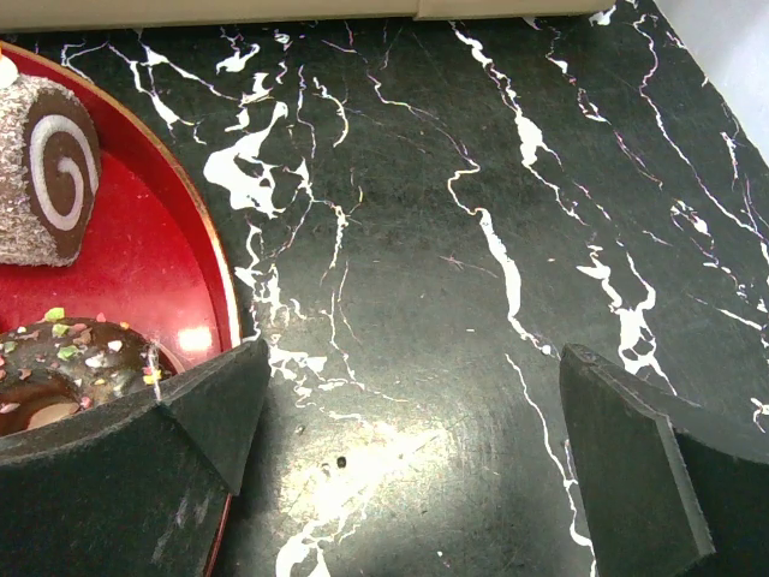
Operator: If only the left half of the picture were blacked out, would the chocolate swirl roll at pixel (10, 168) be mostly blacked out too?
A: yes
B: no
Robot: A: yes
Operator: Treated as a south-up map, would the sprinkled doughnut at pixel (46, 367) lie to the south of the chocolate swirl roll at pixel (10, 168)?
A: no
B: yes
Robot: A: no
